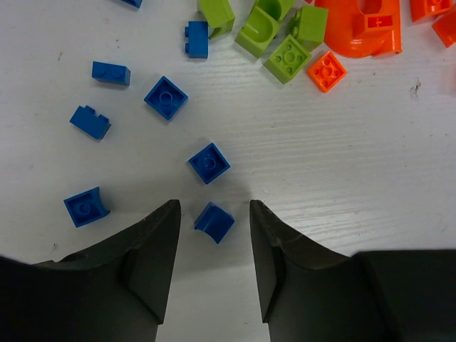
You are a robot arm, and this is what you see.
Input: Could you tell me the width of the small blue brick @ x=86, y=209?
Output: 0.7 inches
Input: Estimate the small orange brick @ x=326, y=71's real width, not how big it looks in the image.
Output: That'd be about 0.7 inches.
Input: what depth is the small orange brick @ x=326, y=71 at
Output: Looks like 5.9 inches.
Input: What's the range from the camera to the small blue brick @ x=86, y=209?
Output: 5.6 inches from the camera.
